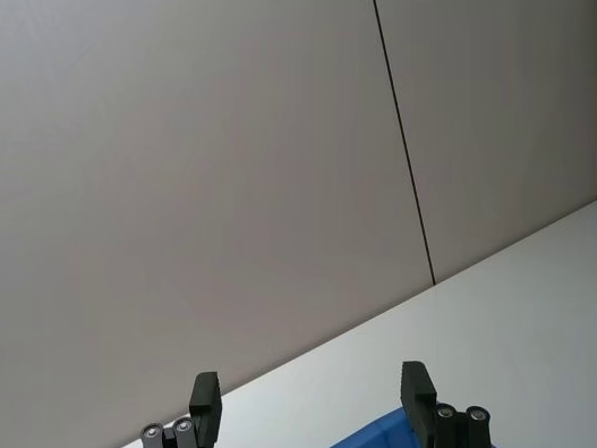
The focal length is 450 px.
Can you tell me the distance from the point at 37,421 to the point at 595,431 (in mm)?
539

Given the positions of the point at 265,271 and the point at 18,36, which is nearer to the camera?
the point at 18,36

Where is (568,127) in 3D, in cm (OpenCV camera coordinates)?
(44.9, -16.1, 75.3)

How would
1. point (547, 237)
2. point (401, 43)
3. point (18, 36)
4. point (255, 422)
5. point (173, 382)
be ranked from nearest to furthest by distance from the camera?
point (18, 36)
point (255, 422)
point (173, 382)
point (401, 43)
point (547, 237)

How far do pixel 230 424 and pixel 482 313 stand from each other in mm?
341

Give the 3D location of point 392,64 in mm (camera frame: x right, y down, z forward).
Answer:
(125, -213, 600)

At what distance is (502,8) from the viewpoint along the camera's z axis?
654mm

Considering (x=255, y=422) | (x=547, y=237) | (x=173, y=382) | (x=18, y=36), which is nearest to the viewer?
(x=18, y=36)

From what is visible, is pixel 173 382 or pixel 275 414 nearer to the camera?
pixel 275 414

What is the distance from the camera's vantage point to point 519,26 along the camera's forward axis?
0.672 metres

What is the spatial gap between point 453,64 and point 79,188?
518 millimetres

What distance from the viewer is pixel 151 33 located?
1.535 ft

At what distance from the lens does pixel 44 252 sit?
0.449 meters

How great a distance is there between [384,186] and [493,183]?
205mm

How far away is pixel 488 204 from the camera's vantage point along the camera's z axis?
28.09 inches

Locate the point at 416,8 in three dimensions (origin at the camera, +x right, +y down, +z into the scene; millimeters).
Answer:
(156, -286, 599)

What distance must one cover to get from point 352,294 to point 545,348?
0.242 meters

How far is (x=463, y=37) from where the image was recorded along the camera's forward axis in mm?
637

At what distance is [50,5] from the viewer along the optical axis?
424mm

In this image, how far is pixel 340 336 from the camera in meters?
0.602

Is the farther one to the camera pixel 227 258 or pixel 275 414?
pixel 227 258

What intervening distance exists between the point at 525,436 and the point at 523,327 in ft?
0.560

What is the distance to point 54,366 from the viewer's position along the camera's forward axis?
18.44 inches
